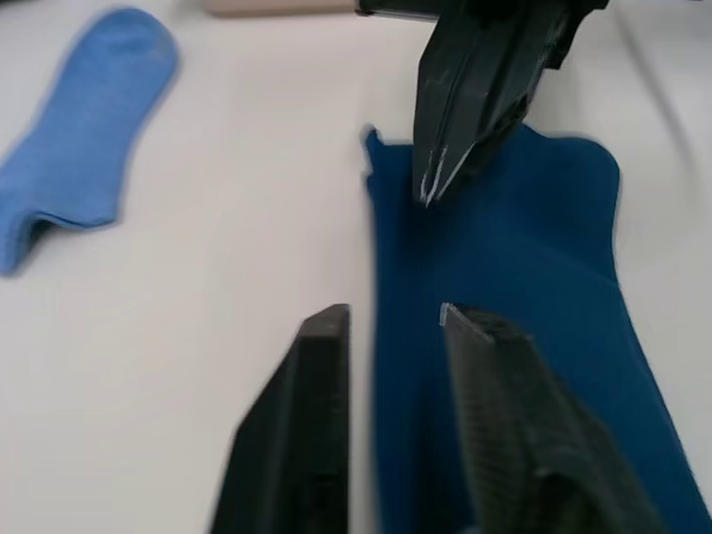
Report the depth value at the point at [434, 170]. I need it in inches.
5 inches, roughly.
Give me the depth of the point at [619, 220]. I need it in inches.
Depth: 7 inches.
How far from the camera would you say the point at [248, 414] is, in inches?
It's 3 inches away.
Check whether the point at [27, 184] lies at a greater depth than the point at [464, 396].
yes
